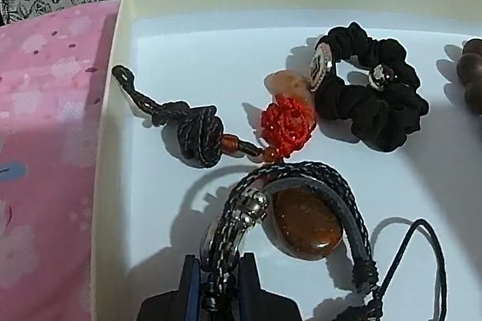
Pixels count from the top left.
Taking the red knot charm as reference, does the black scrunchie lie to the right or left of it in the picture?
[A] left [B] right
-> B
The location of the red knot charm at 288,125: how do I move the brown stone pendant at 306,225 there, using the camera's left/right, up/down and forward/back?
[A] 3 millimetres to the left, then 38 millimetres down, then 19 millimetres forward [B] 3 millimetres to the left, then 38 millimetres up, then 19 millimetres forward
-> B
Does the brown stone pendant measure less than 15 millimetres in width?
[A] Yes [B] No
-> B
